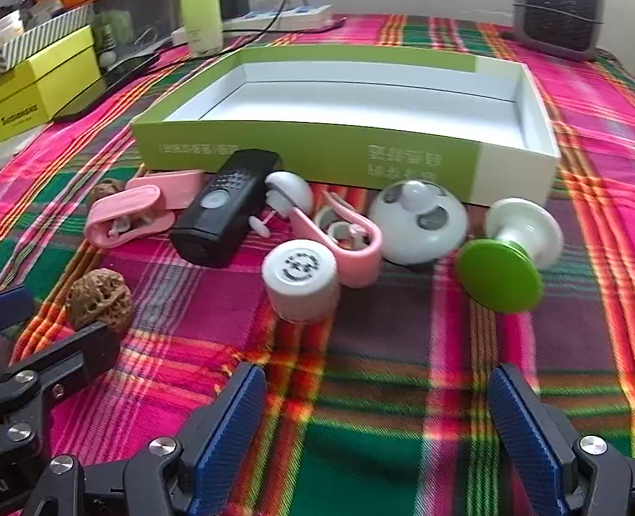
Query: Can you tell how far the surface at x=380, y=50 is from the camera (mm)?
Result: roughly 265 millimeters
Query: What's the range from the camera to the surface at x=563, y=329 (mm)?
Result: roughly 121 millimeters
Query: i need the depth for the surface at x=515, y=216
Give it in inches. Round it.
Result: roughly 5 inches
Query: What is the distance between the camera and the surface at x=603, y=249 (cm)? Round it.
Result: roughly 15 centimeters
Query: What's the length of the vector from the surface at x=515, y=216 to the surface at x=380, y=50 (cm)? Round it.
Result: roughly 20 centimeters
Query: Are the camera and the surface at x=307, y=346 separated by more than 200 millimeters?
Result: no
